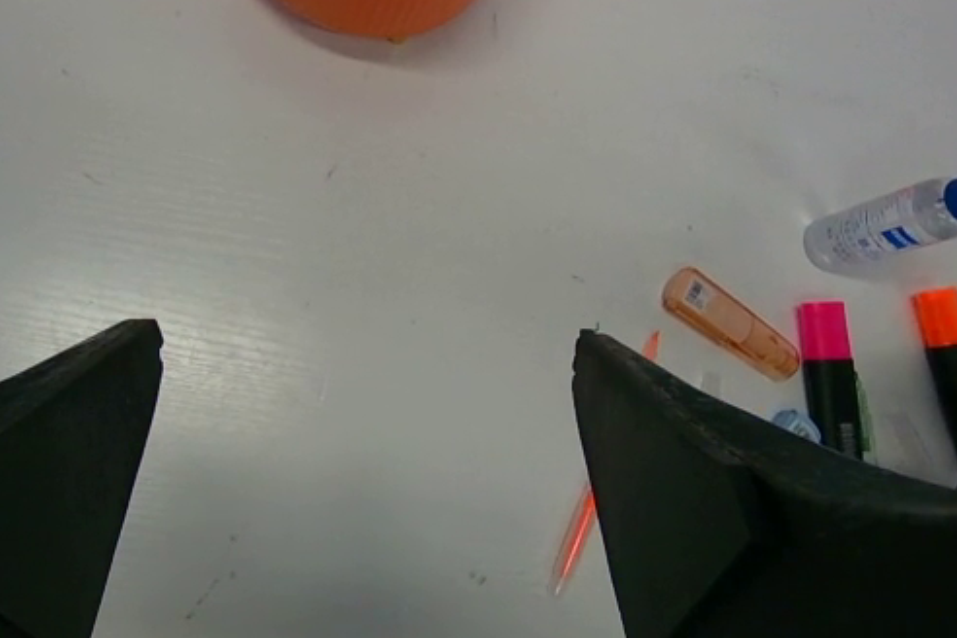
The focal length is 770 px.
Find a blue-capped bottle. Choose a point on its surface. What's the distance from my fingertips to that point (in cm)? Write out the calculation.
Where the fingertips would meet: at (361, 343), depth ≈ 14.9 cm
Blue-capped bottle: at (926, 212), depth ≈ 36.8 cm
Forward = object depth - fingertip depth = 36.8 - 14.9 = 21.9 cm
Right of the fingertips ≈ 26.6 cm
Down from the fingertips ≈ -3.9 cm
Distance = √(forward² + right² + down²) = √(21.9² + 26.6² + (-3.9)²) = 34.7 cm
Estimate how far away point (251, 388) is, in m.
0.363
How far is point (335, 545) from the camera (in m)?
0.355
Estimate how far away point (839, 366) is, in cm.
41.3
